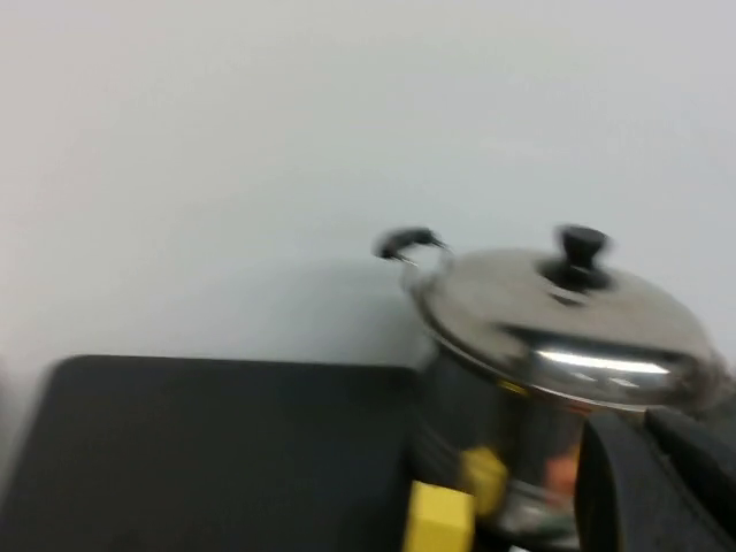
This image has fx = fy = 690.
### Facing the lens head-on, would the lid be off to your right or left?
left

### If claim one is that the lid is narrower than the black knob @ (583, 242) and claim two is that the lid is wider than the black knob, which is accurate, claim two or claim one?
claim two

### Which should you avoid if you want the larger object, the black knob or the lid?
the black knob

### After the wrist spins the camera 360 degrees about its viewing axis, where does the pot @ (545, 338) appear, left or right?
right

### Which direction, left or right, would you tug the lid to get it nearer the middle of the image?
left

### If the gripper is at the image centre, which way, left or right, must it move in the image to reach the black knob?
right

